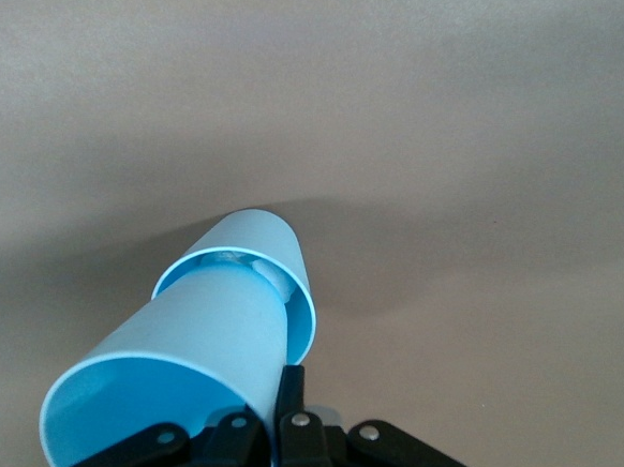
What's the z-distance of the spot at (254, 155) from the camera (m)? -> 0.239
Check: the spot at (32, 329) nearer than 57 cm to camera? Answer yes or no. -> yes
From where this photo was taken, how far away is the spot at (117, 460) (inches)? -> 3.9
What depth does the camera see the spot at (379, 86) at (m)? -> 0.226
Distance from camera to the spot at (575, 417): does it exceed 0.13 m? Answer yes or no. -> yes
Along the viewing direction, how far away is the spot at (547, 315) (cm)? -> 28.1
